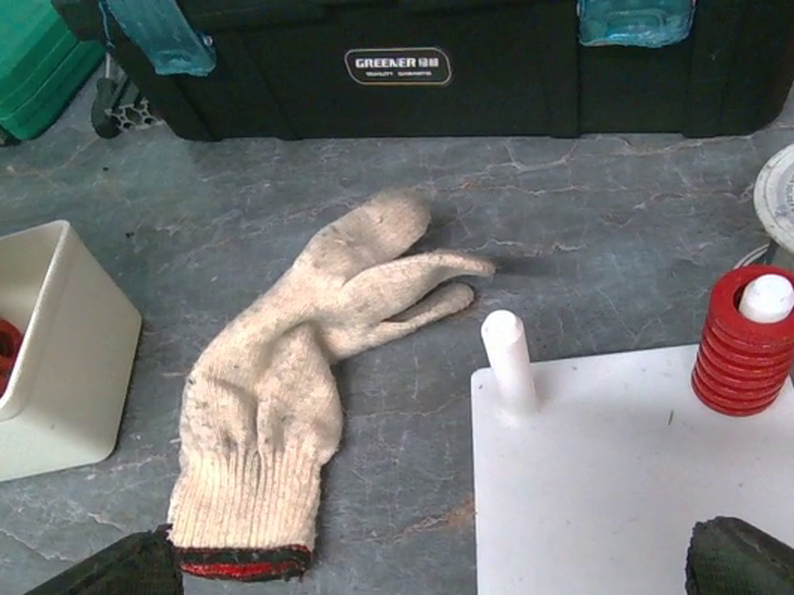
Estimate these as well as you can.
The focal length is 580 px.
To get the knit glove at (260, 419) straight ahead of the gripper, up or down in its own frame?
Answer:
down
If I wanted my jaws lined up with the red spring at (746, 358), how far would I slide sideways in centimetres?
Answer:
10.2 cm to the right
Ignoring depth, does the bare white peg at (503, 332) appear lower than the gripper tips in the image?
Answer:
no
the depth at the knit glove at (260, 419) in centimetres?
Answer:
25.2 cm
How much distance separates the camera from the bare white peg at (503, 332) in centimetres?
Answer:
18.4 cm
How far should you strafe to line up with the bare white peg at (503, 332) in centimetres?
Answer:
2.6 cm to the right
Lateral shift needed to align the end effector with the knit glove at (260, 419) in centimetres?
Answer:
6.9 cm to the left
